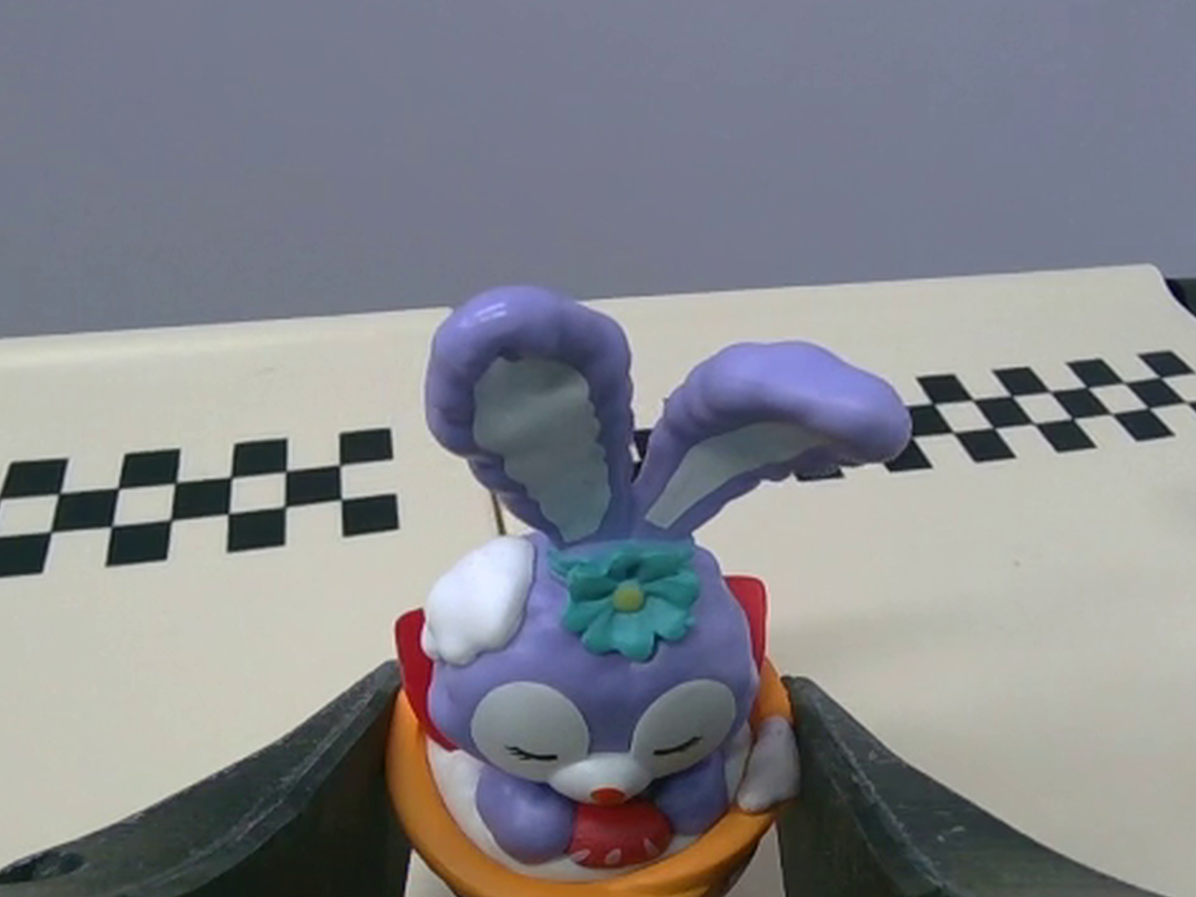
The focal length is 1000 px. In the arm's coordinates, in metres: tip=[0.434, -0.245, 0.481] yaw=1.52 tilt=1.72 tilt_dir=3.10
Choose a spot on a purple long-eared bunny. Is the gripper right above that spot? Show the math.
Purple long-eared bunny: pixel (594, 677)
Where the gripper would land: (594, 818)
Offset right in the image ≈ -0.002 m
Offset up in the image ≈ -0.027 m, after correcting for the viewing angle (in raw pixels, the point is above the landing spot)
Image right, in the arm's axes = (cos(yaw), sin(yaw)) = (cos(1.52), sin(1.52)) = (0.051, 0.999)
Image up, in the arm's axes = (-sin(yaw), cos(yaw)) = (-0.999, 0.051)
Move = offset right × image right + offset up × image up = -0.002 × (0.051, 0.999) + (-0.027) × (-0.999, 0.051) = (0.027, -0.003) m
Target = tip + move = (0.434, -0.245) + (0.027, -0.003) = (0.461, -0.248) m
Length of the move = √(0.027² + (-0.003)²) = 0.027 m
Lined up (within 0.02 m)? 0.027 ≥ 0.02, so no
